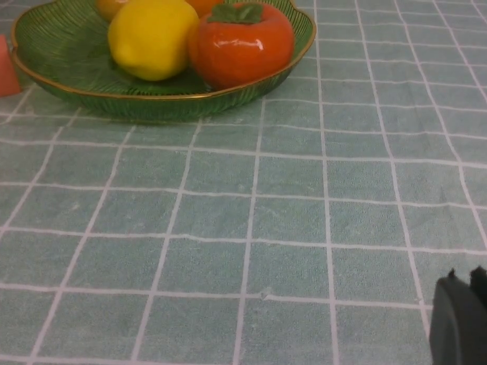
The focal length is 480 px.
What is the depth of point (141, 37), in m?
0.366
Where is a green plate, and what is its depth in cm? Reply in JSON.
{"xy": [61, 56], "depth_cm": 41.7}
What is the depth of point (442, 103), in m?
0.411
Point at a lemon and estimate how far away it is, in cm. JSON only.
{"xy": [152, 24], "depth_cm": 36.9}
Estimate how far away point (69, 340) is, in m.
0.234
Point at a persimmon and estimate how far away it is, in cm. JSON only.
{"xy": [241, 37], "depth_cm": 36.5}
